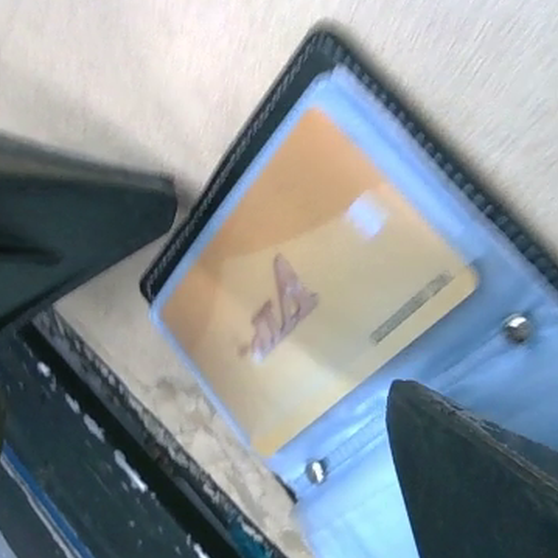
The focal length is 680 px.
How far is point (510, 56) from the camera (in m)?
0.132
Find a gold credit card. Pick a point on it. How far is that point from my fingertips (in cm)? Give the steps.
Where the fingertips would meet: pixel (192, 401), depth: about 14.8 cm
Gold credit card: pixel (327, 275), depth: about 16.4 cm
Forward = object depth - fingertip depth = 16.4 - 14.8 = 1.6 cm
Right of the fingertips: about 3.2 cm
Down from the fingertips: about -2.8 cm
Total distance = sqrt(forward^2 + right^2 + down^2) = sqrt(1.6^2 + 3.2^2 + (-2.8)^2) = 4.5 cm
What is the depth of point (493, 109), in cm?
13.6
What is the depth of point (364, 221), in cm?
15.2
